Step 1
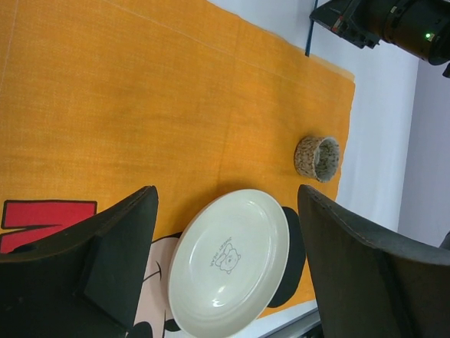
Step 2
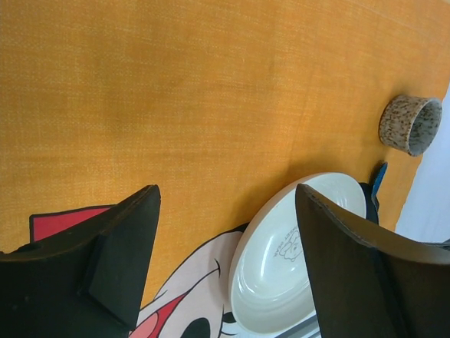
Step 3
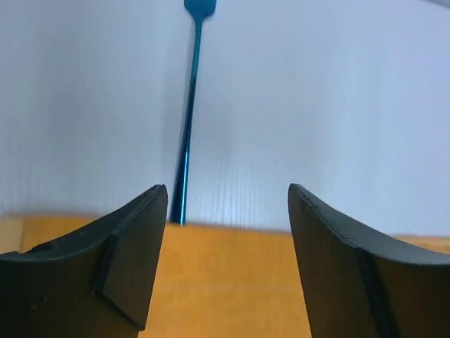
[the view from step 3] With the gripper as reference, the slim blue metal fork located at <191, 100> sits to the left.
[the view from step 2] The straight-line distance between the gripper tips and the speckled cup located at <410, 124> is twenty-nine centimetres.
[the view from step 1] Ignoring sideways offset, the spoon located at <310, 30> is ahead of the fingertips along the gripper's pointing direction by thirty-six centimetres.
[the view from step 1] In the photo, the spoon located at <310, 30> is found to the right of the gripper.
